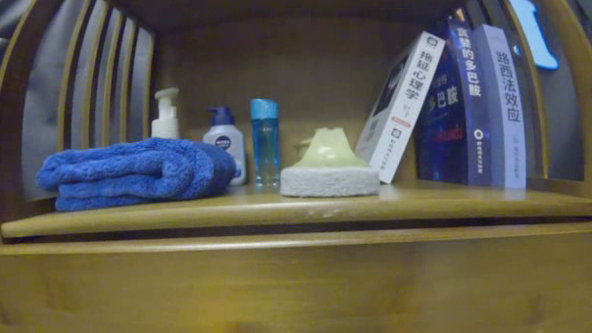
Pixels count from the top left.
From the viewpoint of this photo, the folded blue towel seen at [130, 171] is 24.4cm away.
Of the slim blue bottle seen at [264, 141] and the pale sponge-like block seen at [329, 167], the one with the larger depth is the slim blue bottle.
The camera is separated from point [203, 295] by 12.4cm.
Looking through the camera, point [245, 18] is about 56.7cm away.
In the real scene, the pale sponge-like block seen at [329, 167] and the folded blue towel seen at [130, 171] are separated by 16.1cm, point to point.
